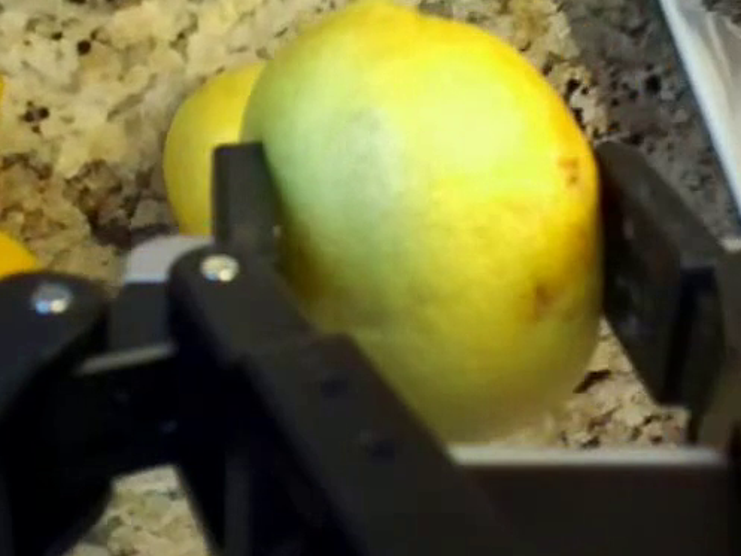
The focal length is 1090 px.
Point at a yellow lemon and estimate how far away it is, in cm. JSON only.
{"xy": [428, 255], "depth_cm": 15.1}
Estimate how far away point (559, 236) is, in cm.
15.3
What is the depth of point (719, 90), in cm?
36.1
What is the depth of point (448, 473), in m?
0.083
